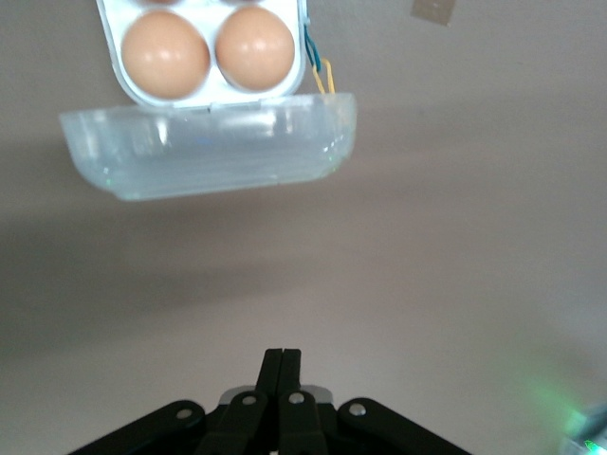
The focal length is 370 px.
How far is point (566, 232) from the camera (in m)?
0.35
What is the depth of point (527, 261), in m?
0.35
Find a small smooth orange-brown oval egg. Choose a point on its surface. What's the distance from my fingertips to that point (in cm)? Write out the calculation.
Where the fingertips would meet: at (283, 370), depth: about 16.4 cm
Small smooth orange-brown oval egg: at (165, 51), depth: about 17.3 cm
Forward = object depth - fingertip depth = 17.3 - 16.4 = 0.9 cm
Right of the fingertips: about -5.7 cm
Down from the fingertips: about -14.8 cm
Straight-line distance = sqrt(forward^2 + right^2 + down^2) = sqrt(0.9^2 + (-5.7)^2 + (-14.8)^2) = 15.9 cm
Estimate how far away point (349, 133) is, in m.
0.14
